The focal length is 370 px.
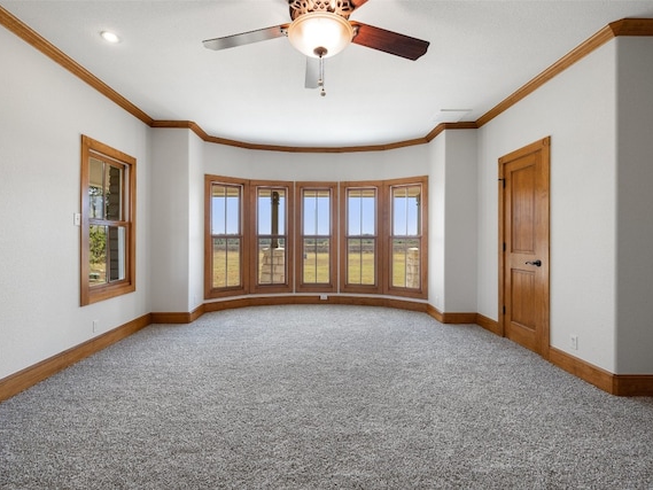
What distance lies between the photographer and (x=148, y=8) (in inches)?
98.9

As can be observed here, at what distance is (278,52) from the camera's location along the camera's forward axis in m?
3.12

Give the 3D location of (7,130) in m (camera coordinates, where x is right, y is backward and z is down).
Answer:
(-2.30, -2.61, -0.83)

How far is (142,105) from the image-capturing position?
169 inches

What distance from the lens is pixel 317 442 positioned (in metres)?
2.06

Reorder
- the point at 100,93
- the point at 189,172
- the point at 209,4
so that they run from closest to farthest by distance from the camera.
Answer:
the point at 209,4, the point at 100,93, the point at 189,172

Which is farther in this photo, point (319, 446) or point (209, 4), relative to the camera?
point (209, 4)

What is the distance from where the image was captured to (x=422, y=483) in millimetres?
1736

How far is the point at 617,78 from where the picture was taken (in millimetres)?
2820

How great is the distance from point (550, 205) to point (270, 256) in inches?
165

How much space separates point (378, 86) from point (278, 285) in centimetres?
369

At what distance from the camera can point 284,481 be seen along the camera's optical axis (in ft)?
5.67

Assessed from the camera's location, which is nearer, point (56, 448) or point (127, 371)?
point (56, 448)

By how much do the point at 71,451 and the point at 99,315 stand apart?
2.13 meters

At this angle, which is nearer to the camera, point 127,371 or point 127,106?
point 127,371

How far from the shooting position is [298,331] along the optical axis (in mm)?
4601

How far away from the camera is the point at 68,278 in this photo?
130 inches

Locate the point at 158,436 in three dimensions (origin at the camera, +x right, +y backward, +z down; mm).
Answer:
(-959, -2097, 1095)

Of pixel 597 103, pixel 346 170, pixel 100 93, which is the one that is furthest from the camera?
pixel 346 170

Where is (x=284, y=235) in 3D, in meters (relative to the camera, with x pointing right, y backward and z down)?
(-0.74, -6.37, -0.16)

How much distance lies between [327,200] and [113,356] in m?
4.06

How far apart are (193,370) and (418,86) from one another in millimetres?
3499

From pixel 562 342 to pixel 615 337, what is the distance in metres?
0.61
